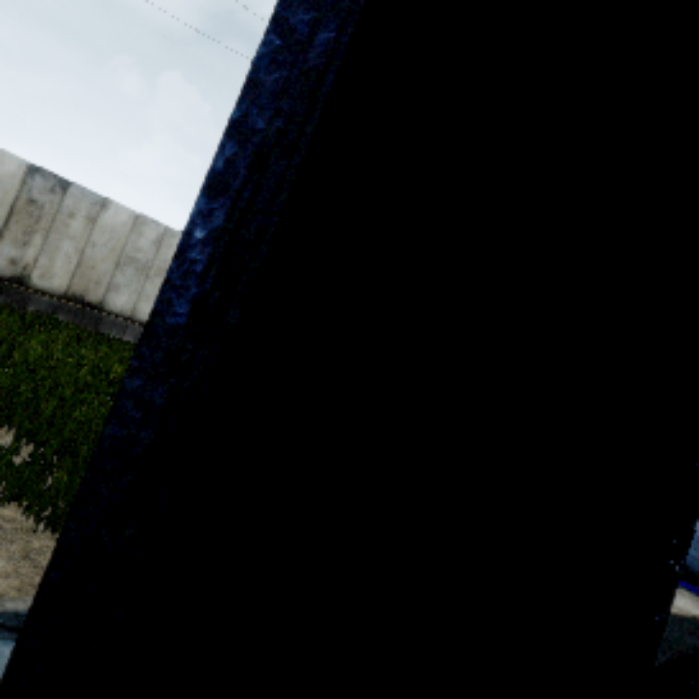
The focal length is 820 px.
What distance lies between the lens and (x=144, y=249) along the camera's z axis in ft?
76.4

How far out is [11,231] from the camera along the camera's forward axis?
19.8m

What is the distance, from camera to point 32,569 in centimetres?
607

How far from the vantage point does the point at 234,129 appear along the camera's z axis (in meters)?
1.55

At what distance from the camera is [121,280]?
2301cm
